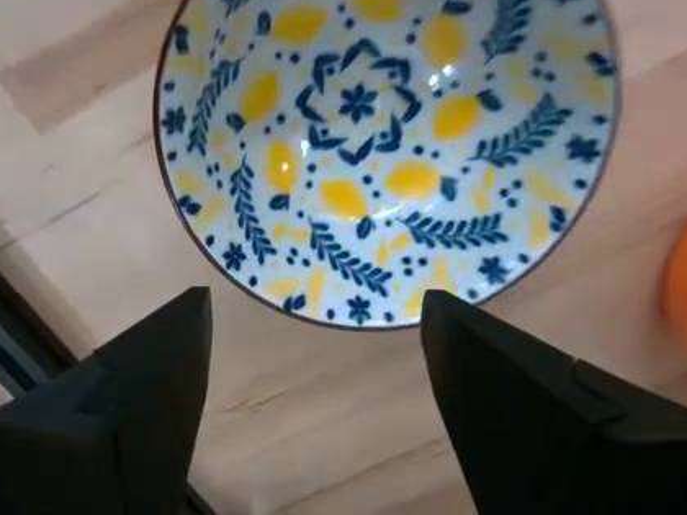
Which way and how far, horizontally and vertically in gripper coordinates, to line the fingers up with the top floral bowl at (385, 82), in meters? right 0.025 and up 0.040
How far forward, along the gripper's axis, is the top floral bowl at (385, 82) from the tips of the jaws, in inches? 3.4
